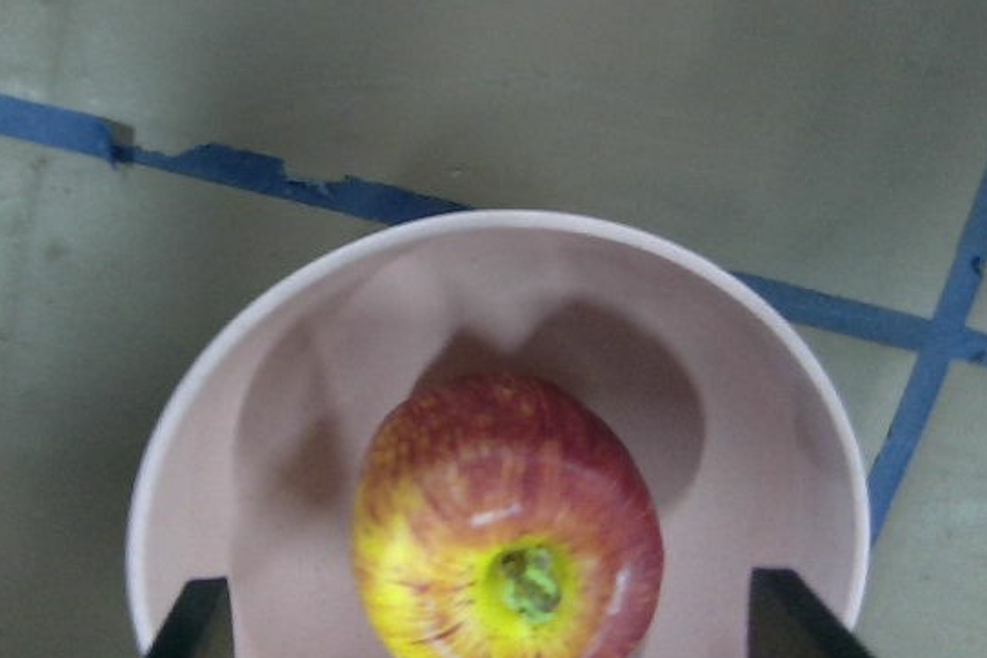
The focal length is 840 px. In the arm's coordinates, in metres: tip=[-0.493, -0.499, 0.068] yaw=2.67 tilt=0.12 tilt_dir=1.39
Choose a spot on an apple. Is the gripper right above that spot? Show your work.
Apple: at (508, 564)
Spot straight below the gripper: (476, 561)
Offset right in the image ≈ 0.007 m
Offset up in the image ≈ -0.002 m
Image right, in the arm's axes = (cos(yaw), sin(yaw)) = (cos(2.67), sin(2.67)) = (-0.891, 0.454)
Image up, in the arm's axes = (-sin(yaw), cos(yaw)) = (-0.454, -0.891)
Move = offset right × image right + offset up × image up = 0.007 × (-0.891, 0.454) + (-0.002) × (-0.454, -0.891) = (-0.005, 0.005) m
New position = tip + move = (-0.493, -0.499) + (-0.005, 0.005) = (-0.498, -0.494) m
Length of the move = √((-0.005)² + 0.005²) = 0.007 m
Lined up (within 0.02 m)? 0.007 < 0.02, so yes
